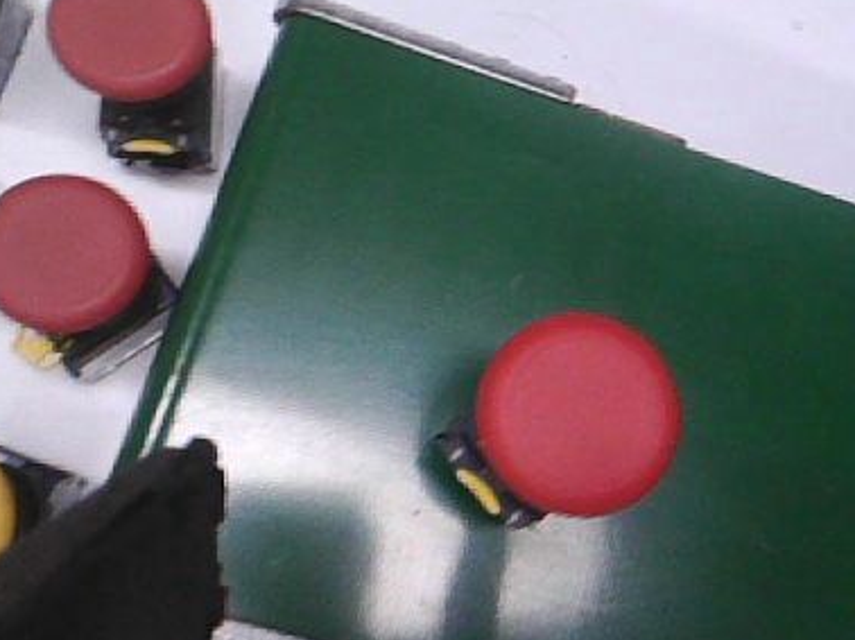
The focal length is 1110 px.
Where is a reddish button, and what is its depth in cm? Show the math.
Location: (62, 252)
Edges: (4, 195), (119, 310)
Size in pixels = sqrt((119 - 4)**2 + (310 - 195)**2) = 163 px
True size ~ 3.7 cm
Distance from the camera = focal length * true size / size in pixels = 1110 * 3.7 / 163 = 25.2 cm
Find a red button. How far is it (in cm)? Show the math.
Location: (580, 394)
Edges: (478, 413), (679, 413)
Size in pixels = 679 - 478 = 201 px
True size ~ 3.8 cm
Distance from the camera = focal length * true size / size in pixels = 1110 * 3.8 / 201 = 21.0 cm
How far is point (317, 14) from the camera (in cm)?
28.5
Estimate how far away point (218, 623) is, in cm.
10.9
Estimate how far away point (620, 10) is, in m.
0.379
